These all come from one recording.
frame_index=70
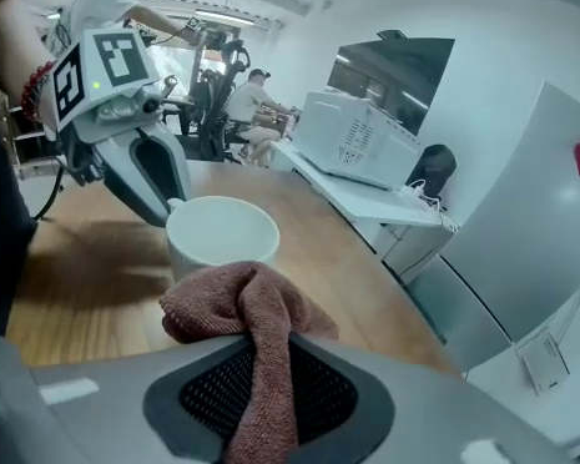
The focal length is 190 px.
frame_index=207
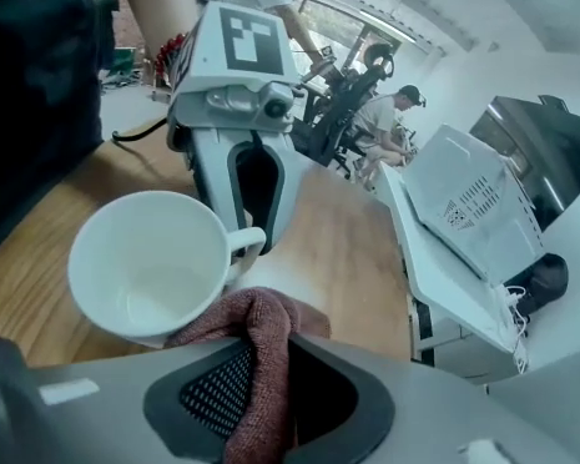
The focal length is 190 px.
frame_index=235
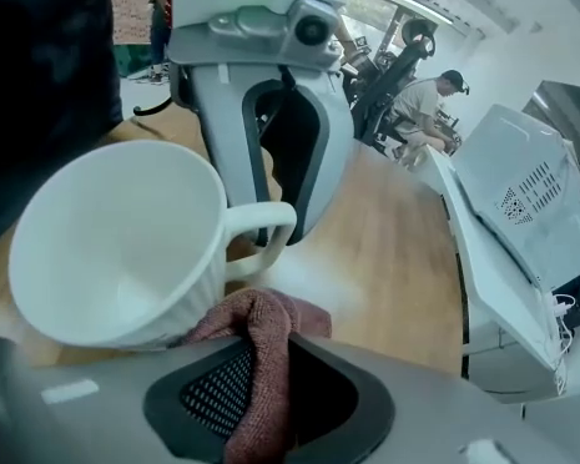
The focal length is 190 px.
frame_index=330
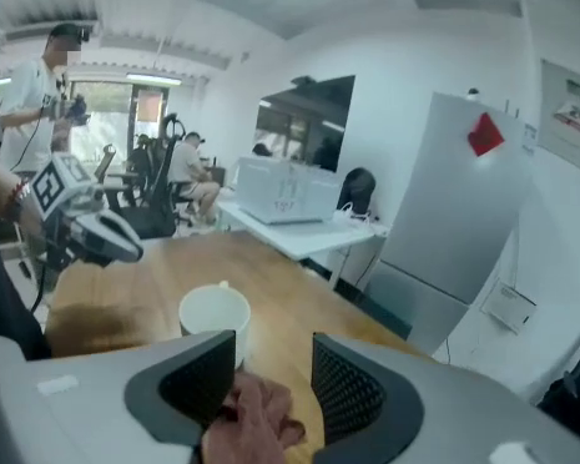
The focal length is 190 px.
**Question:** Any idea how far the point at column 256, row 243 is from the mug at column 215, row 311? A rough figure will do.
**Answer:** About 41 cm.

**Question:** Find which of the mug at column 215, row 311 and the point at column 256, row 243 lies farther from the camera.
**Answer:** The point at column 256, row 243.

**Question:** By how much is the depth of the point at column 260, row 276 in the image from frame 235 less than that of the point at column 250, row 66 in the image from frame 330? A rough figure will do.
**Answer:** 220 cm.

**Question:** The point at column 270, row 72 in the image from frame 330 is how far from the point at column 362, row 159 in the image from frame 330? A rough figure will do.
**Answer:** About 191 cm.

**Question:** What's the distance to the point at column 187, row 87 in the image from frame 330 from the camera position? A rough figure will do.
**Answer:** About 314 cm.

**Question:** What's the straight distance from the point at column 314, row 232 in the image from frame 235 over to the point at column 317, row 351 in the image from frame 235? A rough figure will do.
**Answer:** About 14 cm.

